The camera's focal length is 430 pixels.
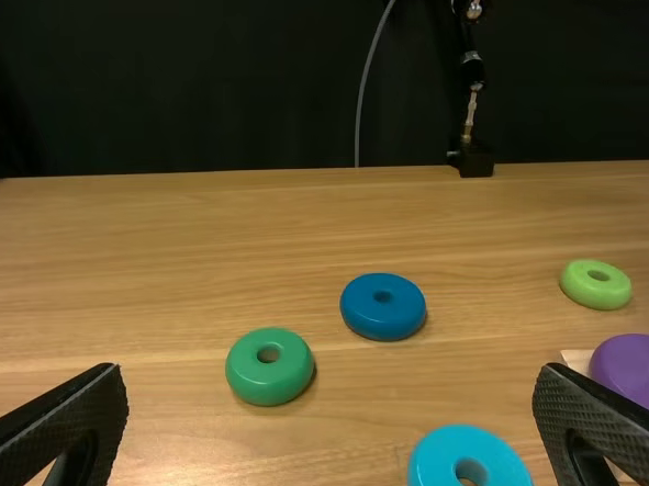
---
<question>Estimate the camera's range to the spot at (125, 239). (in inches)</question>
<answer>Approximately 17.6 in.</answer>
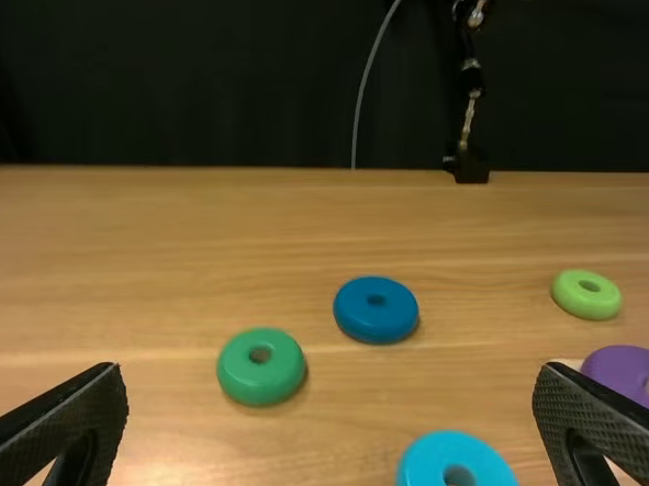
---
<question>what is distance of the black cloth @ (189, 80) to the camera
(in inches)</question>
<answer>Approximately 24.0 in.</answer>
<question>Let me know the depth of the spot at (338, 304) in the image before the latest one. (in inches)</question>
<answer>Approximately 14.1 in.</answer>
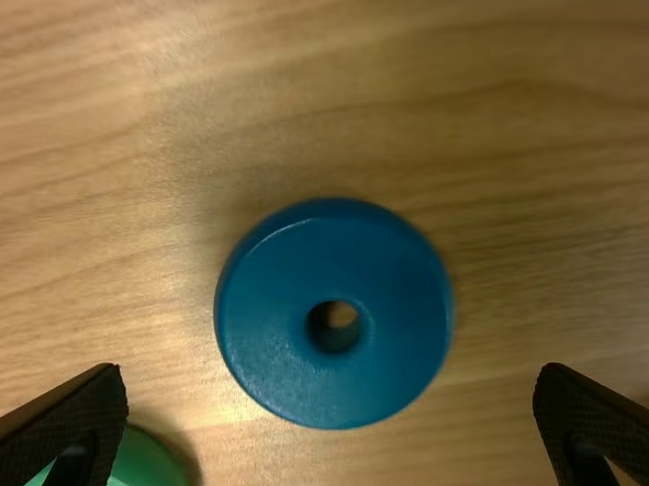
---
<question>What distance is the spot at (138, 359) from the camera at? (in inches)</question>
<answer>Approximately 5.5 in.</answer>
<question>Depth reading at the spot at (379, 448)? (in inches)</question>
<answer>Approximately 5.7 in.</answer>
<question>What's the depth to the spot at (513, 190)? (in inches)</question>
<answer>Approximately 4.9 in.</answer>
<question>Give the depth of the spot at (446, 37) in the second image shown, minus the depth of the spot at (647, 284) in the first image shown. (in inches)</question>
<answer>9.1 in.</answer>
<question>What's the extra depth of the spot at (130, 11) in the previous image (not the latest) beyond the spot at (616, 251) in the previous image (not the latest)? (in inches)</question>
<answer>Approximately 4.0 in.</answer>
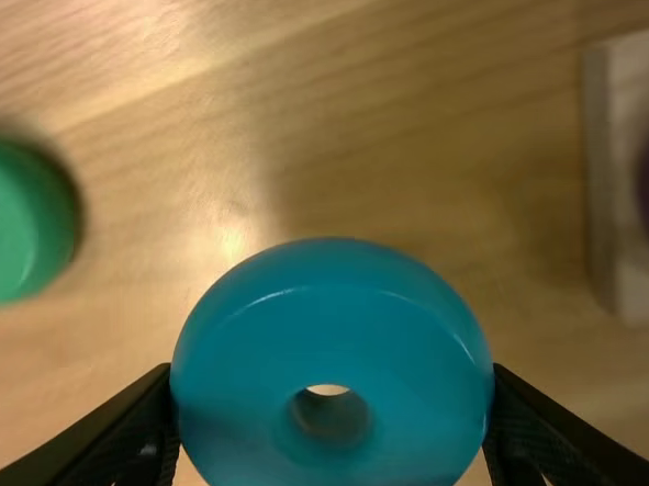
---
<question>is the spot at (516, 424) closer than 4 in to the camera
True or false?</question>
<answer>True.</answer>
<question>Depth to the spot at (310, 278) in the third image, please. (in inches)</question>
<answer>Approximately 4.4 in.</answer>
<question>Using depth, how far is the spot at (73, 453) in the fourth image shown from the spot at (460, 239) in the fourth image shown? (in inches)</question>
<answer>Approximately 4.9 in.</answer>
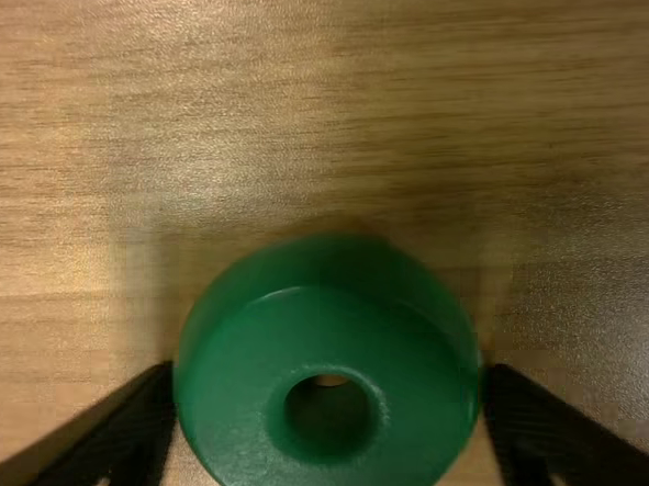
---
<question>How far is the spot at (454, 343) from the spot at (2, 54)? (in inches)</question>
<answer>Approximately 3.6 in.</answer>
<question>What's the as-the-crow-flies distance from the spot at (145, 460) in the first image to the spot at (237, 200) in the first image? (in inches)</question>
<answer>Approximately 13.2 in.</answer>
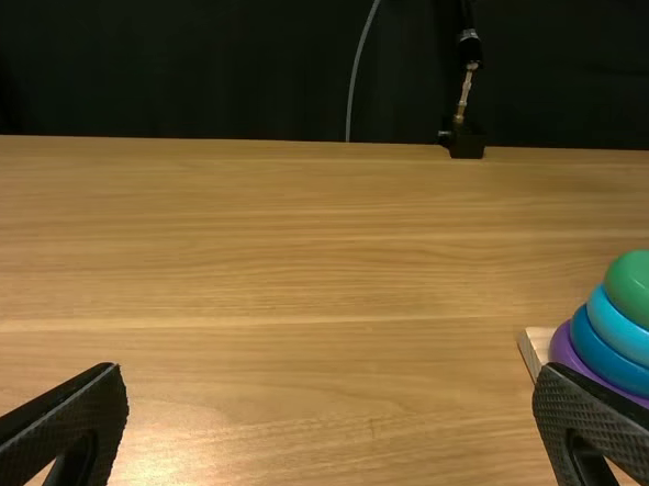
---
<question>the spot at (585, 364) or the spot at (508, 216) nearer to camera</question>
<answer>The spot at (585, 364).</answer>
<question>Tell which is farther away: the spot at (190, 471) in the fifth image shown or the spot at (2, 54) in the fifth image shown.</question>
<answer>The spot at (190, 471) in the fifth image shown.</answer>
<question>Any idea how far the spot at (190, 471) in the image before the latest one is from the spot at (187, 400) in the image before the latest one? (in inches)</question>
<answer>Approximately 1.6 in.</answer>
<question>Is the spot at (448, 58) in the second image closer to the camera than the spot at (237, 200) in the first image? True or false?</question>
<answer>False.</answer>
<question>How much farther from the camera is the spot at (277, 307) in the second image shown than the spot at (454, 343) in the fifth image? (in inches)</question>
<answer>11.2 in.</answer>
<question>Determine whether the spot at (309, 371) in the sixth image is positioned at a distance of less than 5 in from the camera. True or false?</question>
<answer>False.</answer>
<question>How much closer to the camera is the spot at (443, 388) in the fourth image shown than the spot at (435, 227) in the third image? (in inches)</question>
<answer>2.0 in.</answer>
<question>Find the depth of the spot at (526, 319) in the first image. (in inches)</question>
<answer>Approximately 13.6 in.</answer>
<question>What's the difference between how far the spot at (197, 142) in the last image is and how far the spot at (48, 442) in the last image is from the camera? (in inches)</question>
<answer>Approximately 20.4 in.</answer>
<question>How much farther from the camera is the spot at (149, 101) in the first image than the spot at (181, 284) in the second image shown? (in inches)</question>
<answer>9.6 in.</answer>
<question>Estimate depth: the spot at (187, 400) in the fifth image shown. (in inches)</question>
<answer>Approximately 2.9 in.</answer>
